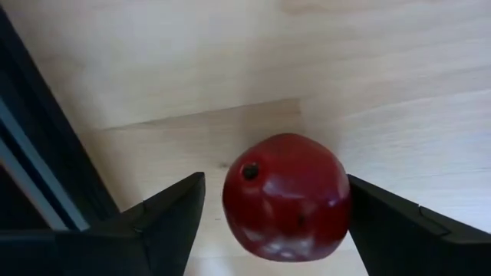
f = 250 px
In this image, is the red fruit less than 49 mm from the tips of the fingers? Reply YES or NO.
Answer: YES
